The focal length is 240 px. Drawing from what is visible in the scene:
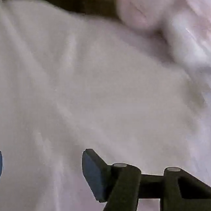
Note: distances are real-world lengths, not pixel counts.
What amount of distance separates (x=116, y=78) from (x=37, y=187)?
160mm

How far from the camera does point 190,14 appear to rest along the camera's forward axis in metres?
0.30

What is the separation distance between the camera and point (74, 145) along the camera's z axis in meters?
0.23

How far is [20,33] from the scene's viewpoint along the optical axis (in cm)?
30.1

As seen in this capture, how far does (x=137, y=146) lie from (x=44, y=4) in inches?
10.26

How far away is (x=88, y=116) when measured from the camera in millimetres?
253

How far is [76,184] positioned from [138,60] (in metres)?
0.19

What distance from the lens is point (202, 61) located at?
0.32m

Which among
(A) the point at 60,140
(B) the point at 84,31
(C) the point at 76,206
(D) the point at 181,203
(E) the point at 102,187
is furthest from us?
(B) the point at 84,31

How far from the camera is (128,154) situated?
0.24m

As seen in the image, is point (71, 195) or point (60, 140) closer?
point (71, 195)

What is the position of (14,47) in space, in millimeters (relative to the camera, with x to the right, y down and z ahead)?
(-111, -72, 280)

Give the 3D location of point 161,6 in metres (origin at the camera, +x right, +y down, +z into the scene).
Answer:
(0.084, -0.133, 0.316)

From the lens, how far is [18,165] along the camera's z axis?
0.20 m

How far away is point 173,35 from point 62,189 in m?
0.24

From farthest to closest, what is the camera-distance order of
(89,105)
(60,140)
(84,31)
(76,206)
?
(84,31)
(89,105)
(60,140)
(76,206)

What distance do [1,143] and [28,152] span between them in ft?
0.09

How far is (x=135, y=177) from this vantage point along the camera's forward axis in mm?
89

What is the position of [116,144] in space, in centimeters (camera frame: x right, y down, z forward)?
(1.1, 3.8, 24.1)

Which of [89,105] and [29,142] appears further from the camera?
[89,105]

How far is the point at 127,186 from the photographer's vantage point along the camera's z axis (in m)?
0.08

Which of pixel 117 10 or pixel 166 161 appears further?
pixel 117 10

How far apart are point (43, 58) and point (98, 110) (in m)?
0.09
